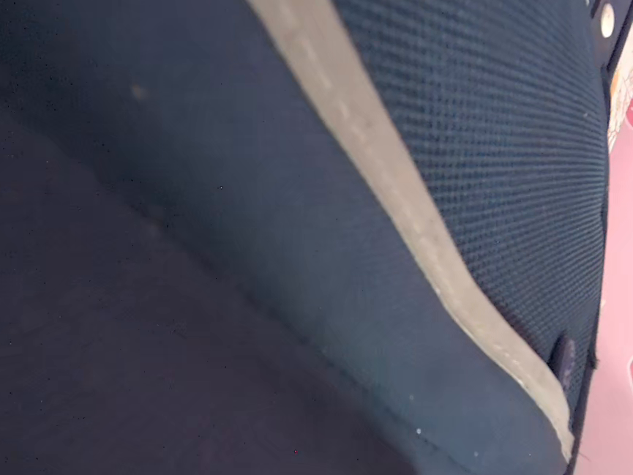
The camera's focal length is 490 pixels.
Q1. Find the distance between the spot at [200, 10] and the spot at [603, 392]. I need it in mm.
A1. 762 millimetres

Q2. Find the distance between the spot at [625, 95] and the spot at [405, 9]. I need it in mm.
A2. 679 millimetres

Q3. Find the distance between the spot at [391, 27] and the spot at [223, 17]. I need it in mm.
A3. 20 millimetres

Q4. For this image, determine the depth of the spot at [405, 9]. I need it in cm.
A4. 5.7 centimetres

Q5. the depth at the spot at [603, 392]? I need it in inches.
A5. 25.3 inches

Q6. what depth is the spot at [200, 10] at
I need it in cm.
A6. 4.8 centimetres

